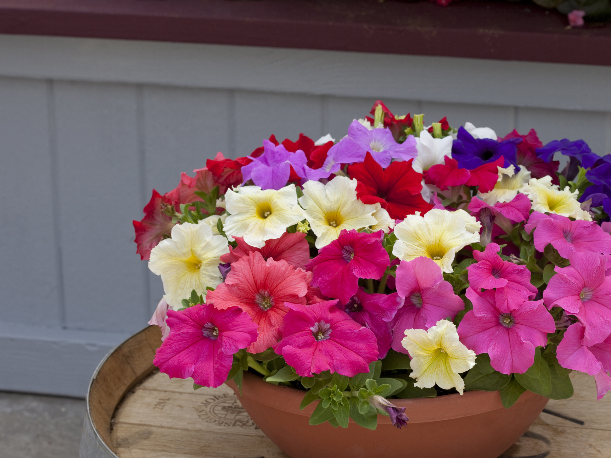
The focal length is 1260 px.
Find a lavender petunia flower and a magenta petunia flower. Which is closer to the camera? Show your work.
Lavender petunia flower: at (372, 146), depth: about 130.1 cm
Magenta petunia flower: at (204, 343), depth: about 111.3 cm
Compare the depths: 111.3 < 130.1
Closer: magenta petunia flower
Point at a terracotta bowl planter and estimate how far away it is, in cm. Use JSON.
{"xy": [394, 449], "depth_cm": 119.1}
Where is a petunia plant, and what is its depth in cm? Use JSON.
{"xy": [406, 264], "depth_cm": 111.4}
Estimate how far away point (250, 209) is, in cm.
117.6
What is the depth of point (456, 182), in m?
1.243
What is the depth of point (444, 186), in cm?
126.2
